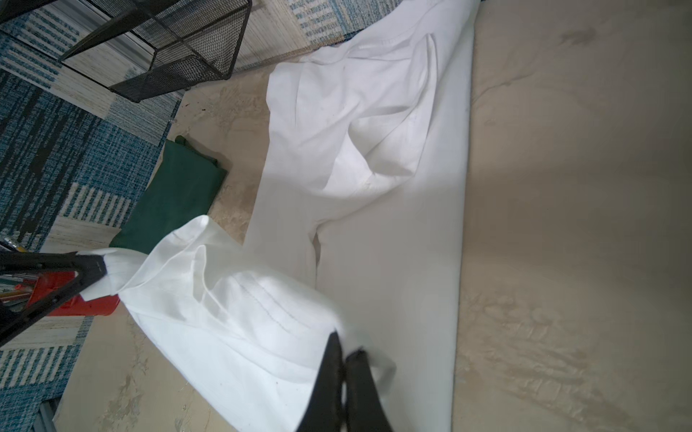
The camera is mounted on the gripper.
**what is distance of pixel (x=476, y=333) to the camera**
around 18.6 cm

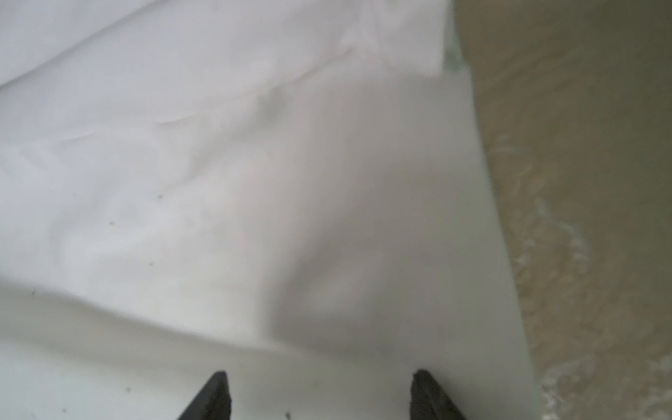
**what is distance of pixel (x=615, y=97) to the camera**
around 8.9 cm

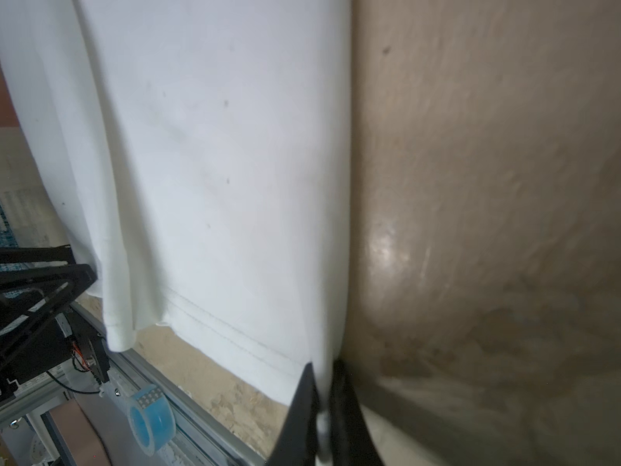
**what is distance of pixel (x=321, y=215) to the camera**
around 7.2 cm

